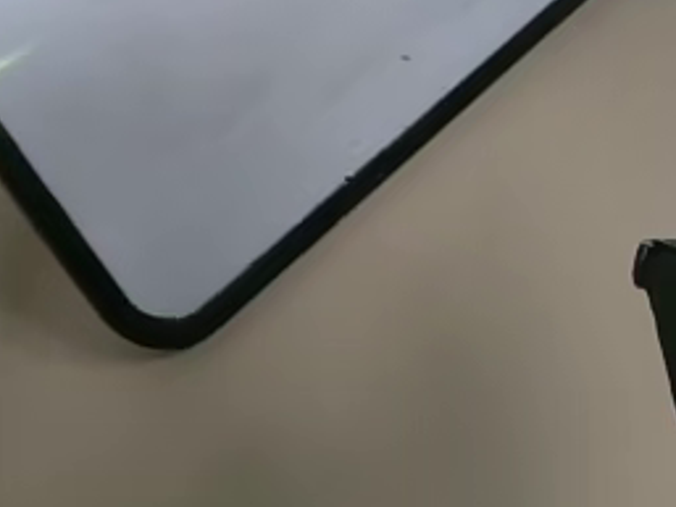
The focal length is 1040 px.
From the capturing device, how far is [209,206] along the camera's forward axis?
0.458 ft

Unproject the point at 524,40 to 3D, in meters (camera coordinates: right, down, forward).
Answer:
(0.030, -0.035, 0.169)

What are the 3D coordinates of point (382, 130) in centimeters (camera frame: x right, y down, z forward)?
(0.6, -1.8, 15.4)

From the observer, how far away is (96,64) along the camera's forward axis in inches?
5.18

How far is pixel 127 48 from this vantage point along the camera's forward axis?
5.27 inches

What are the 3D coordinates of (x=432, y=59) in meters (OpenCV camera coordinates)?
(0.014, -0.030, 0.160)

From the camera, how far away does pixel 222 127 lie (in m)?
0.14

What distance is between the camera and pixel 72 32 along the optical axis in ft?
0.43

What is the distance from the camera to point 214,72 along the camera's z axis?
0.14 metres

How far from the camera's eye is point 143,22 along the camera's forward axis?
0.443ft

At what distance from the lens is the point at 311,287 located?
160 mm

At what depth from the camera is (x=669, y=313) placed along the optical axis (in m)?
0.10
